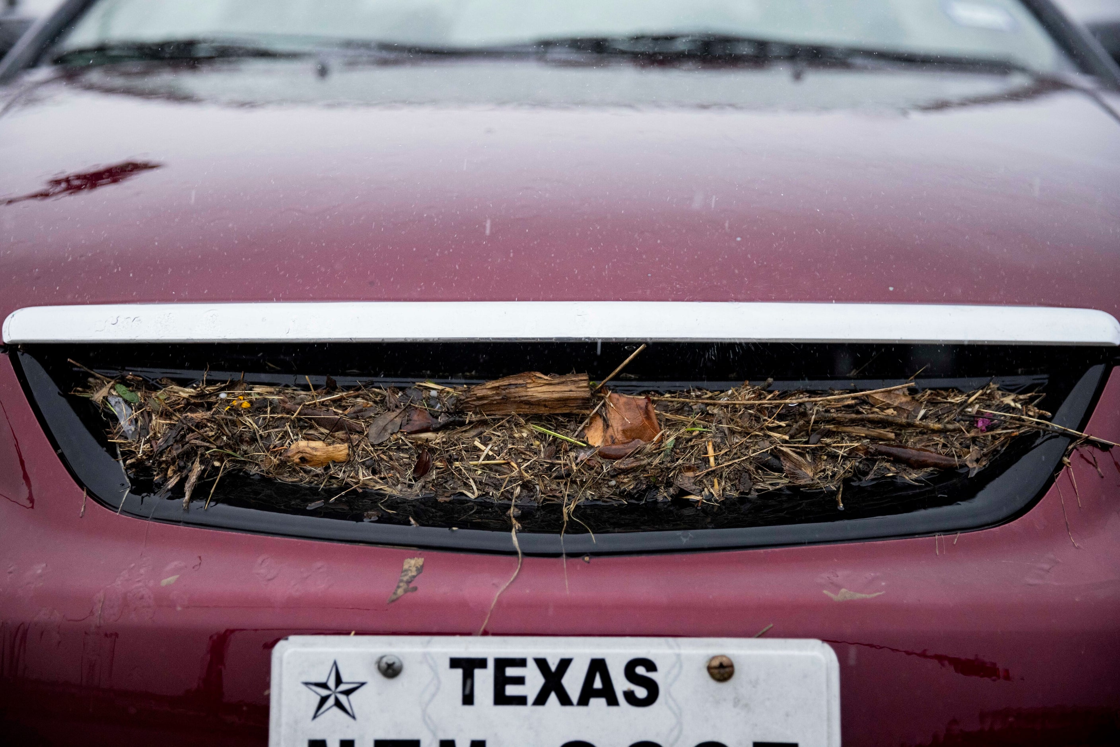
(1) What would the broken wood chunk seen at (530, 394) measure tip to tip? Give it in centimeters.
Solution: ~7.2 cm
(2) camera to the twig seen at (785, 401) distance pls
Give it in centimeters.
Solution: ~61.2 cm
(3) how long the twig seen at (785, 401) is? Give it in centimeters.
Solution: ~21.9 cm
